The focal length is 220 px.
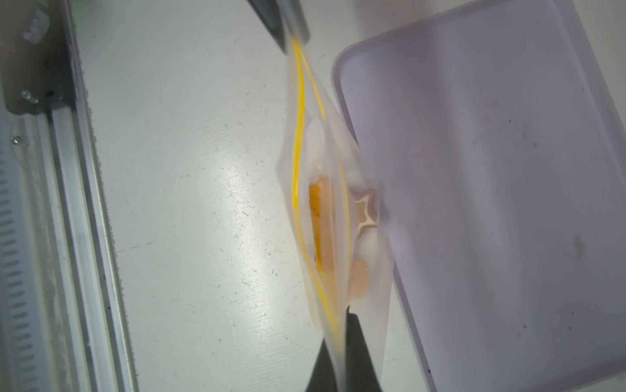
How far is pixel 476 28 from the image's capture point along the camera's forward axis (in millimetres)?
261

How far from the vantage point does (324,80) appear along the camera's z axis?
0.260 meters

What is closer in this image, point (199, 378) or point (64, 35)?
point (199, 378)

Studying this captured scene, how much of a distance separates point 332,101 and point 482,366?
12.28 inches

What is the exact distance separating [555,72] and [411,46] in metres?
0.167

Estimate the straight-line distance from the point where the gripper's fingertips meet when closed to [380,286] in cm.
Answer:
15.9

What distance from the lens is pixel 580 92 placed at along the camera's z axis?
25.2 cm

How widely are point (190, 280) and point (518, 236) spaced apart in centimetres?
36.5

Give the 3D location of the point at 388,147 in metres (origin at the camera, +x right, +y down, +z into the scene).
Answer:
(0.075, -0.057, 0.251)

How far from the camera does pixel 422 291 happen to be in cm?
23.6

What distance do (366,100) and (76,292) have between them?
38.9 cm

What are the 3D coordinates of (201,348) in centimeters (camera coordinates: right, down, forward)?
(-13.2, 14.9, 23.9)

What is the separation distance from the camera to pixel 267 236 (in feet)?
0.808

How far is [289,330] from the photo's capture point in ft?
0.779

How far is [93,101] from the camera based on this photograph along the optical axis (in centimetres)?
26.9

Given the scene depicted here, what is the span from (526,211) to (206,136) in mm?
373

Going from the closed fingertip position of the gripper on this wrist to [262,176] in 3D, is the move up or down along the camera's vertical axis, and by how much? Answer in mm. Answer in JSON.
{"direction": "up", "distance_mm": 77}

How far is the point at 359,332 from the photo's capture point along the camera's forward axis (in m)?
0.079

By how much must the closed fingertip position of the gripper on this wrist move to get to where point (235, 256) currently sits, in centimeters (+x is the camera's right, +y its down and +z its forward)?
(-9.8, 0.7, 15.0)

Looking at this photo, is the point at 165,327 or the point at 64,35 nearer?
the point at 165,327

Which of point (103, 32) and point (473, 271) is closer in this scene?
point (473, 271)

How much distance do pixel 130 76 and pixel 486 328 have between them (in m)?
0.494

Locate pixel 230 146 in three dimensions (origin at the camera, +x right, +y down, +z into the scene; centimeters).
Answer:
(-10.8, -6.0, 25.7)

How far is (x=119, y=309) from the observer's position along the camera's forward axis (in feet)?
0.804

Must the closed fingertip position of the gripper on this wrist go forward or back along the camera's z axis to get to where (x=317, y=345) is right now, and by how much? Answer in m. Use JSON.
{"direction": "forward", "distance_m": 0.131}
